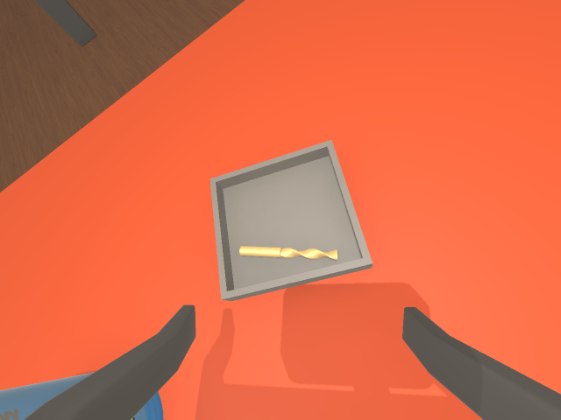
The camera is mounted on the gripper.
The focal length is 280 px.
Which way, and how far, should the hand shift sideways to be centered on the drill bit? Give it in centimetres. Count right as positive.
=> -0.6
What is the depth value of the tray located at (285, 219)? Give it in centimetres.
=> 19.5
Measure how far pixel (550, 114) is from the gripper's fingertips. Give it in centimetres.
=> 20.5
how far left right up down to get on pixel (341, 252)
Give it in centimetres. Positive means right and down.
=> [3.0, -2.1]
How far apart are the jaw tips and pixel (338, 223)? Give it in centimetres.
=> 7.6
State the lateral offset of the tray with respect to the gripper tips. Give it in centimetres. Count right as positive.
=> -0.5
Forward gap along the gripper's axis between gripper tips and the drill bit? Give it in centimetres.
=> 5.4
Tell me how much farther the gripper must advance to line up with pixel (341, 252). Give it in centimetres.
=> 4.9
